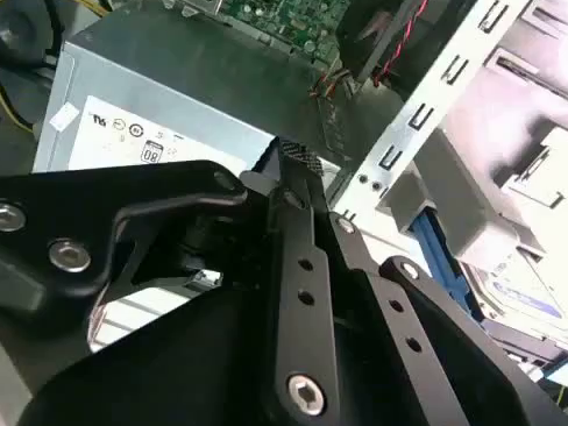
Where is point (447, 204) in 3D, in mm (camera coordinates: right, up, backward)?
(104, 6, -300)

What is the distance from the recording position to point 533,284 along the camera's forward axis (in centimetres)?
35.2

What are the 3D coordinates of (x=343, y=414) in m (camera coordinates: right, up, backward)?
(0.009, -0.031, -0.074)

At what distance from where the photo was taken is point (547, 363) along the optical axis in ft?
1.006

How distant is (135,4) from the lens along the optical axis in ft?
0.864

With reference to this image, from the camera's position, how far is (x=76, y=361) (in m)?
0.067

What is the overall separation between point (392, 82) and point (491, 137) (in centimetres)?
21.8

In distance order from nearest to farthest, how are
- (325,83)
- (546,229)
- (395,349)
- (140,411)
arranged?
(140,411) → (395,349) → (325,83) → (546,229)

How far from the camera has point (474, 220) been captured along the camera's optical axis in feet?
0.878

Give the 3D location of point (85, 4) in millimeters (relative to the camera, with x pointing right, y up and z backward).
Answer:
(-129, 136, -288)

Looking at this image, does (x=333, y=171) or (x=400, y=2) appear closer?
(x=400, y=2)

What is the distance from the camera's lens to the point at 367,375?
0.085 m

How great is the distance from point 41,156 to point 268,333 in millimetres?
190

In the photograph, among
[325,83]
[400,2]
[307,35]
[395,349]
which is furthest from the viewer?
[307,35]

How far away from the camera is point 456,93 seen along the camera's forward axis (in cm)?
18.6

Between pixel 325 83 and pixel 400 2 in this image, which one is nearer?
pixel 400 2

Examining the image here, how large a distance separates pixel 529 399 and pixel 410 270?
4.1 centimetres

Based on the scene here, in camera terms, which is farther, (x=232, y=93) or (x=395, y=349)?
(x=232, y=93)

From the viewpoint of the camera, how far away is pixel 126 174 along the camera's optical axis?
97mm

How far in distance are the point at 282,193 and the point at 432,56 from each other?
0.319 ft

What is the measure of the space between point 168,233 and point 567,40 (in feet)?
1.164

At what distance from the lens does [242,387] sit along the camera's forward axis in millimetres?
70

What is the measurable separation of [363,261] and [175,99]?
0.126 meters
